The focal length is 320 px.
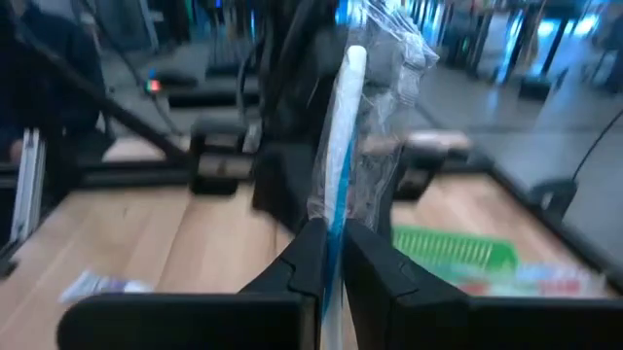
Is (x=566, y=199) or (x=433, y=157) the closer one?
(x=433, y=157)

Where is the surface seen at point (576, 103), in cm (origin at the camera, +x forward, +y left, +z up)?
(344.9, -296.5, 81.2)

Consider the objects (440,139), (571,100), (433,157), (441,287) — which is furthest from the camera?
(571,100)

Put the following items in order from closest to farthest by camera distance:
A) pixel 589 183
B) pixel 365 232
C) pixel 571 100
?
pixel 365 232
pixel 589 183
pixel 571 100

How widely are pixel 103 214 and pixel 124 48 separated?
3.760 metres

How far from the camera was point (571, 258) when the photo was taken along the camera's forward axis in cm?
40.7

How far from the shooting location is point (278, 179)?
190 mm

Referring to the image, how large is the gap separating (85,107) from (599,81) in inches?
198.35

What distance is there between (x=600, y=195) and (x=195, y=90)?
248.3 cm

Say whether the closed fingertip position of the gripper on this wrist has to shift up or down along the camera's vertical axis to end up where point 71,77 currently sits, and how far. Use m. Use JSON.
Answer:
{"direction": "up", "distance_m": 0.152}

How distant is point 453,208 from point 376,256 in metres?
0.465

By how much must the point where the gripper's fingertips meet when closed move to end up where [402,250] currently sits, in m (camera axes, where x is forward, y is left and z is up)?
(0.269, -0.102, -0.070)

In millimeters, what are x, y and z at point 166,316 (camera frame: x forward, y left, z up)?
(34, 16, -15)

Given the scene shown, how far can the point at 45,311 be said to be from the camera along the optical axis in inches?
12.91

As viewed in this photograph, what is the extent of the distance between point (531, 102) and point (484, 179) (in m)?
3.765

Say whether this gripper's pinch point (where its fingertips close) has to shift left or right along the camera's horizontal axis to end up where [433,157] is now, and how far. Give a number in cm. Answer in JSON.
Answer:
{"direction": "right", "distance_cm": 8.4}

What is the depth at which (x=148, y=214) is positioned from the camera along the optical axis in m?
0.465

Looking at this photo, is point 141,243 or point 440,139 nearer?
point 141,243

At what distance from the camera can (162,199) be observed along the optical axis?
49.5cm

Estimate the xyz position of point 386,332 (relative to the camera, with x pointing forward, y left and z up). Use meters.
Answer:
(0.064, -0.016, -0.032)

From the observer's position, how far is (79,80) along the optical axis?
423 mm

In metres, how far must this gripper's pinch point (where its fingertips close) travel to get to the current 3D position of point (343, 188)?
0.016

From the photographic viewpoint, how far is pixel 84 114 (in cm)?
48.2

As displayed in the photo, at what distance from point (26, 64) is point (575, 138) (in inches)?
140.23

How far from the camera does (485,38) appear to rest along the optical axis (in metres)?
3.994

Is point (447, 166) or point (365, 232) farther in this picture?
point (447, 166)

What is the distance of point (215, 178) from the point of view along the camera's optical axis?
212 mm
